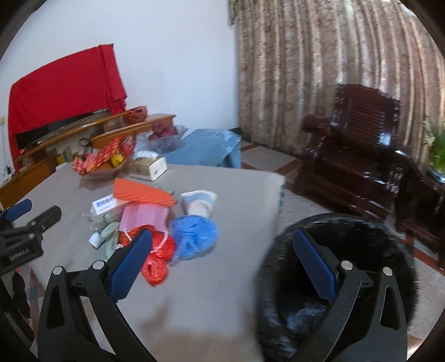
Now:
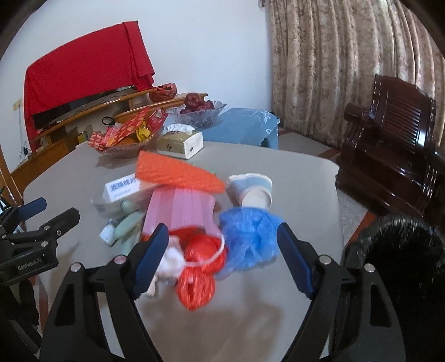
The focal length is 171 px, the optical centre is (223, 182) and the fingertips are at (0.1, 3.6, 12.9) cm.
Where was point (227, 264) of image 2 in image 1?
[174, 253]
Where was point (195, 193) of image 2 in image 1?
[153, 206]
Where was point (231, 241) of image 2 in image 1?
[178, 238]
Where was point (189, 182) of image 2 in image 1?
[149, 199]
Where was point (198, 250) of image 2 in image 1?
[154, 243]
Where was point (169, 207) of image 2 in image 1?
[135, 216]
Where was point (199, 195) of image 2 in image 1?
[156, 208]
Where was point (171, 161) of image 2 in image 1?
[137, 184]
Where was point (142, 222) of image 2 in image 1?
[118, 228]
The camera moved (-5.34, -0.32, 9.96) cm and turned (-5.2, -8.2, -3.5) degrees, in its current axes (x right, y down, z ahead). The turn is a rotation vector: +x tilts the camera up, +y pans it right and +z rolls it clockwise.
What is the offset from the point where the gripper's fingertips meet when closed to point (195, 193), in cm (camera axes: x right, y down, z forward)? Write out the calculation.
Same point in image 1: (153, 206)
Lens distortion: too large to triangulate
Depth by eye ≈ 21.2 cm
Right of the camera = (x - centre x) × depth / focal length = (195 - 223) × 21.2 / 171 = -3.5 cm
Down from the camera = (y - centre y) × depth / focal length = (193 - 182) × 21.2 / 171 = 1.4 cm
From the fingertips = (right, down, depth) - fingertips = (-3.5, 1.4, 21.2) - (0.1, 3.6, 12.9) = (-3.6, -2.2, 8.3) cm
Would the fingertips close on that exact spot? no
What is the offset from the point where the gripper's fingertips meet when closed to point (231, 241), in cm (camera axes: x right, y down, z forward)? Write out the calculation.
Same point in image 1: (178, 238)
Lens distortion: too large to triangulate
Depth by eye ≈ 19.7 cm
Right of the camera ≈ 1.0 cm
Down from the camera ≈ 7.0 cm
From the fingertips = (right, down, depth) - fingertips = (1.0, 7.0, 19.7) - (0.1, 3.6, 12.9) = (0.9, 3.4, 6.8) cm
Would the fingertips close on that exact spot? no
